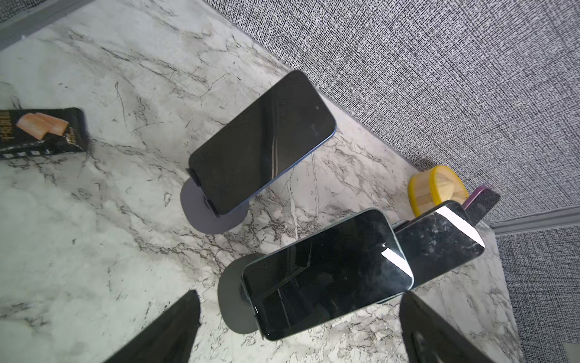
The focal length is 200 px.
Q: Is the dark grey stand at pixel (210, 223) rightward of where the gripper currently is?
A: no
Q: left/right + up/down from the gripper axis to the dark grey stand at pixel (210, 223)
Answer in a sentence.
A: Go 10.7 cm to the left and 6.7 cm down.
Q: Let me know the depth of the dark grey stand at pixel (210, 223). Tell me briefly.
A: 25.4 cm from the camera.
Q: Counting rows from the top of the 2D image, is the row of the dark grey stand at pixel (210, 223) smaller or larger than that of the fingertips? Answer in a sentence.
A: The row number is smaller for the dark grey stand at pixel (210, 223).
